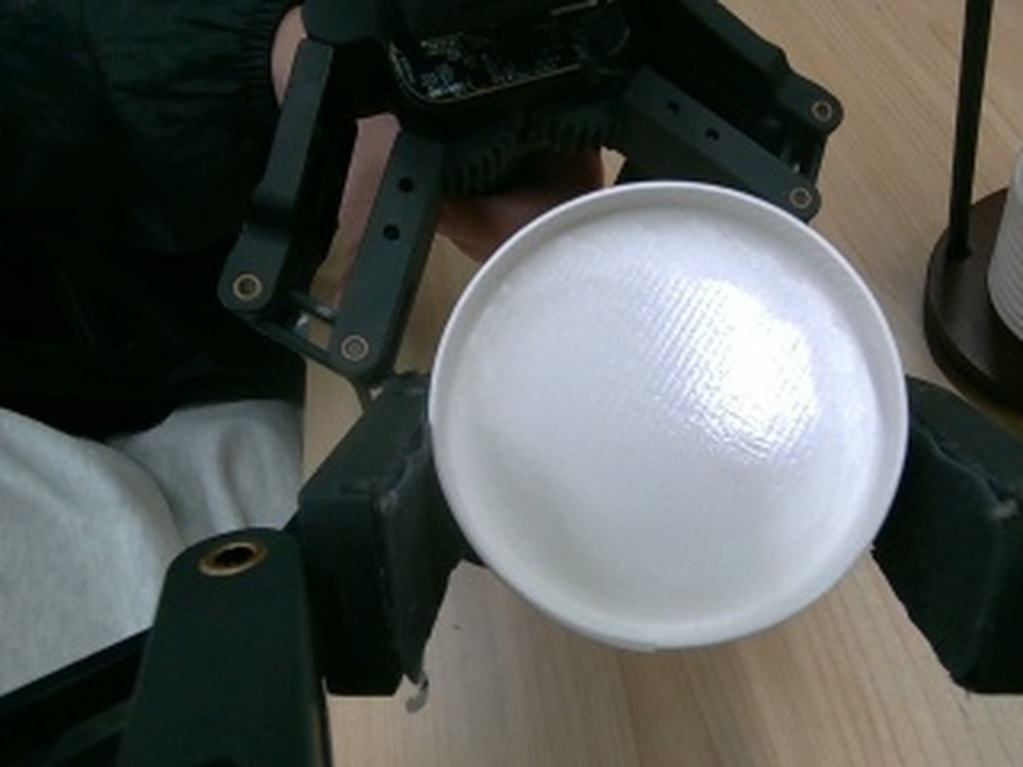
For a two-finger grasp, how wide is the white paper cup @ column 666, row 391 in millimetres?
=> Approx. 55mm
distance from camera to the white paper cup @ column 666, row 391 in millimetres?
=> Approx. 84mm
